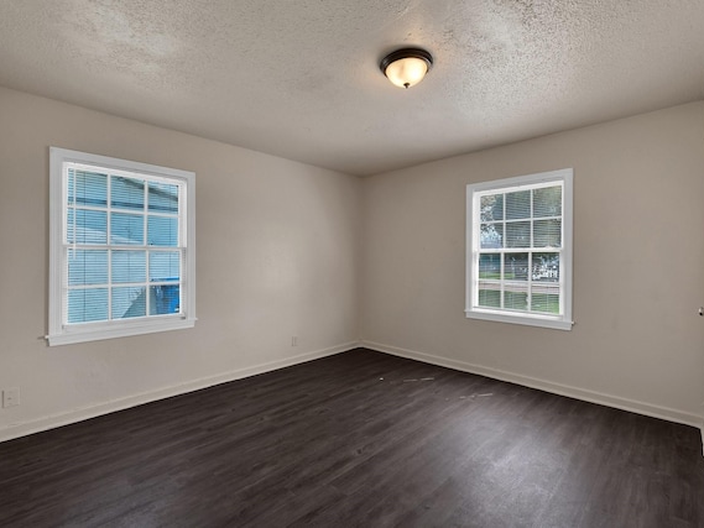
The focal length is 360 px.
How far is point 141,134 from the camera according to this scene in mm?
3458

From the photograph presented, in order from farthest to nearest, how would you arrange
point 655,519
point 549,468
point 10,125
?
point 10,125 > point 549,468 > point 655,519

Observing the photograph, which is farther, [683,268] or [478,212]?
[478,212]

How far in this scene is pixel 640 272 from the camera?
307cm

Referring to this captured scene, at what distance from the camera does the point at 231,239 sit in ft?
13.4

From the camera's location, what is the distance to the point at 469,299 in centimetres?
425

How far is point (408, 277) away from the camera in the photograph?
16.1ft

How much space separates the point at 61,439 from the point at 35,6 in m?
2.80

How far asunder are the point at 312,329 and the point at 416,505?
311cm

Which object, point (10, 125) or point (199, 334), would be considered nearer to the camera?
point (10, 125)

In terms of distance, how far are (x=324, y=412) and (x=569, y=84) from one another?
10.6ft

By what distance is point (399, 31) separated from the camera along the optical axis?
2.04m

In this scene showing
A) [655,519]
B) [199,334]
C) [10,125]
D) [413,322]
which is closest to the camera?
[655,519]

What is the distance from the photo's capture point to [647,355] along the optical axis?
3.03 metres

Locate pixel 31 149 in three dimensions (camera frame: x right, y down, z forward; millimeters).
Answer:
(-2484, -894, 2895)

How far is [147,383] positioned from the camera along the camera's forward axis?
3.49 metres

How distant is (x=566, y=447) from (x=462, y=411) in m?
0.84

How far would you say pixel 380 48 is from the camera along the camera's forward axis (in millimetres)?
2210

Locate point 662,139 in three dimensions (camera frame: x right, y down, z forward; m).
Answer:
(2.61, -1.05, 2.95)

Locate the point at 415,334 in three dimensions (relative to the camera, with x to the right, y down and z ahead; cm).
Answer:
(86, 95, 483)

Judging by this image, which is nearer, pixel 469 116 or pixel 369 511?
pixel 369 511

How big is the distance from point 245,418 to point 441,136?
325 cm

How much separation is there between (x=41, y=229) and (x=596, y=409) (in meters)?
4.87
